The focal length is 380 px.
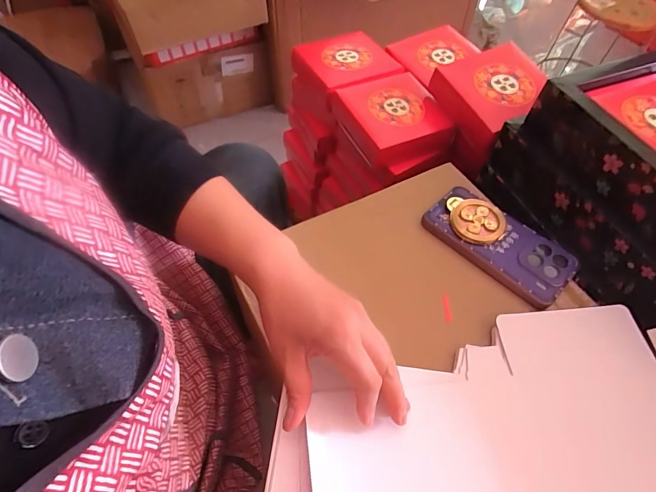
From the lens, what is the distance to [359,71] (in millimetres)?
585

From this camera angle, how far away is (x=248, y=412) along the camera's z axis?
40.3cm

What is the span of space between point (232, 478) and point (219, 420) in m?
0.07

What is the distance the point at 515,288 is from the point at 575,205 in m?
0.12

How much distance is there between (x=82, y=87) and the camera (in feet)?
0.90

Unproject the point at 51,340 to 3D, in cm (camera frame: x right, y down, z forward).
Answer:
(-10.6, 3.6, 14.5)

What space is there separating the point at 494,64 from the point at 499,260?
0.984 feet

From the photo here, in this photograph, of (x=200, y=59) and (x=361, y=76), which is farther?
(x=200, y=59)

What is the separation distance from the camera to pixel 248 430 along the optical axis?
400 millimetres

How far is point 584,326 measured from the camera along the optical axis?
35.2cm

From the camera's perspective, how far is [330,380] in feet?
1.04

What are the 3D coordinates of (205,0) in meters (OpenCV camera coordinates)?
(-0.297, -0.597, 0.925)

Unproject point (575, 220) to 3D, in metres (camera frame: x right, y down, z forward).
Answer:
(0.269, -0.028, 0.417)

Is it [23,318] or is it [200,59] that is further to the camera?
[200,59]

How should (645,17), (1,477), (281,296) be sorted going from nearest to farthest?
(1,477) < (281,296) < (645,17)

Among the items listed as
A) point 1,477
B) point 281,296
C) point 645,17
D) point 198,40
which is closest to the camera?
point 1,477

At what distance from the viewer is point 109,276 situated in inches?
6.57

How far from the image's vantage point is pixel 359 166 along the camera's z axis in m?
0.58

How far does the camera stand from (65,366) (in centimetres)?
14.4

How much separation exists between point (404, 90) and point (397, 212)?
0.753ft

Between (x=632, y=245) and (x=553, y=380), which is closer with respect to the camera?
(x=553, y=380)

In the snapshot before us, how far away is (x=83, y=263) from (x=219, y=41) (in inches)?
39.00

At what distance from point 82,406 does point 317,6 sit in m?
1.12
